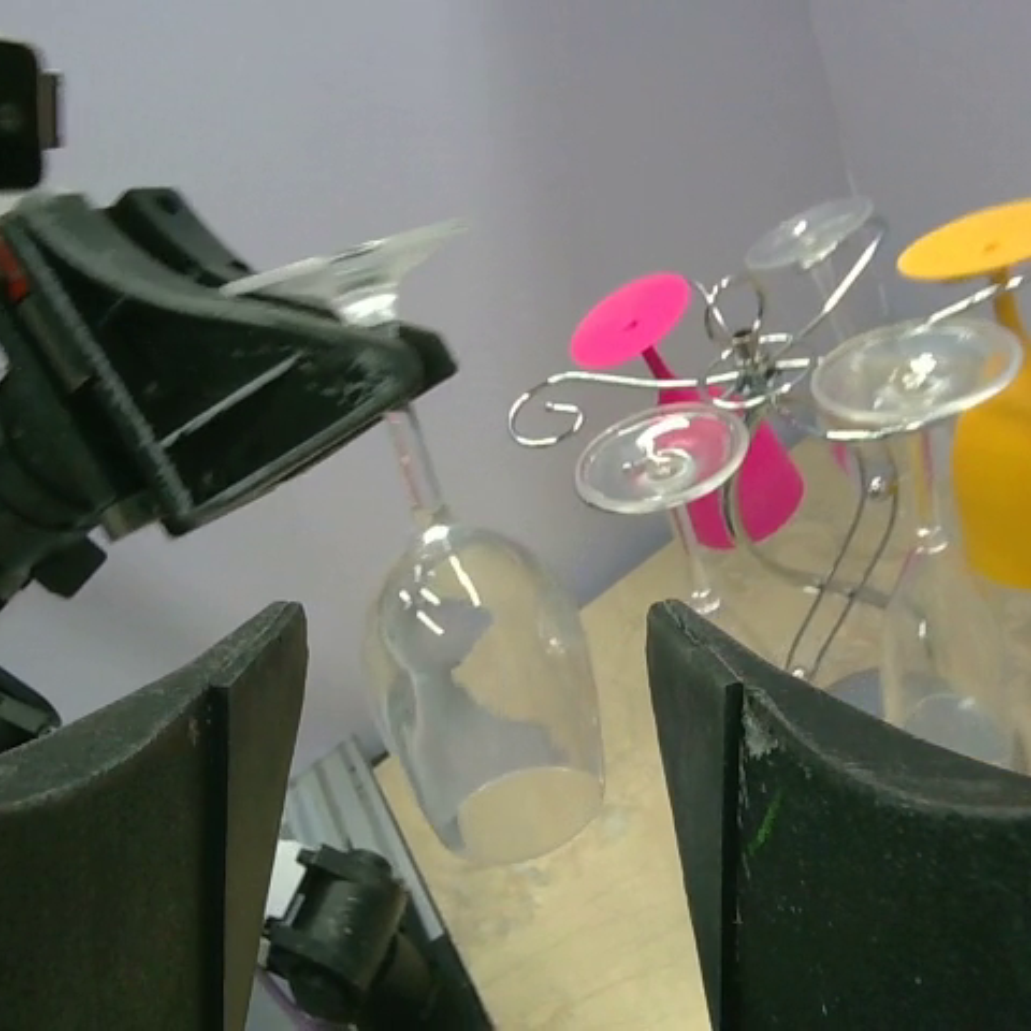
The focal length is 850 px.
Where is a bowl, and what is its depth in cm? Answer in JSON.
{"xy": [486, 699], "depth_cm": 23.4}
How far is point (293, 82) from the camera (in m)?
0.652
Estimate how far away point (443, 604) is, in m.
0.230
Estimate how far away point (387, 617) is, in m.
0.237
